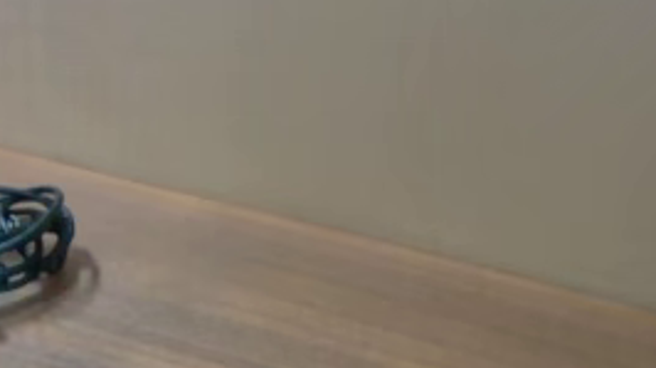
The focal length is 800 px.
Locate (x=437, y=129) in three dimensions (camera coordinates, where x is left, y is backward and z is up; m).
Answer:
(-0.086, -0.627, 0.041)

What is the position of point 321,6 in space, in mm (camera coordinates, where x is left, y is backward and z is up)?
(3, -637, 135)

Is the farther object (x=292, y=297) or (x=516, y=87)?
(x=516, y=87)

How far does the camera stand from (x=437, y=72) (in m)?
0.615

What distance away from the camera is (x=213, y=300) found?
1.773ft

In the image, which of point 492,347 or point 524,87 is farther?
point 524,87

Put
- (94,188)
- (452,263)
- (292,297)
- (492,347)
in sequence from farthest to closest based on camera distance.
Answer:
(94,188)
(452,263)
(292,297)
(492,347)

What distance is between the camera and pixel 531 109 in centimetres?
59.5

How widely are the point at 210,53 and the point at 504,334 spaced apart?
1.110 ft

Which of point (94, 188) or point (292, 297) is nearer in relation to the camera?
point (292, 297)

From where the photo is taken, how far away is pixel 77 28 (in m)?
0.730

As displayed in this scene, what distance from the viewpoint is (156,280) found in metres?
0.561

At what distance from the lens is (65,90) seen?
755 millimetres

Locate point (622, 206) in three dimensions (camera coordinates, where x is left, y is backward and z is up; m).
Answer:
(-0.220, -0.587, -0.017)

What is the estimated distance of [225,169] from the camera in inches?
27.99

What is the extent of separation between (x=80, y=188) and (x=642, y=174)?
1.527 feet

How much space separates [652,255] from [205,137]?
38.2cm

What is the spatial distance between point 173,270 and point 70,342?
0.376 feet

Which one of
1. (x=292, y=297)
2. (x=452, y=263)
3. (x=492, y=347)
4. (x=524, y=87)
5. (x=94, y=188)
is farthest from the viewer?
(x=94, y=188)

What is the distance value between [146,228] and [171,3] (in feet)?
0.619

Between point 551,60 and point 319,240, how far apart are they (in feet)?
0.747

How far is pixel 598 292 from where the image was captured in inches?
23.99

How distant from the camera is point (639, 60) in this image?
1.823 ft
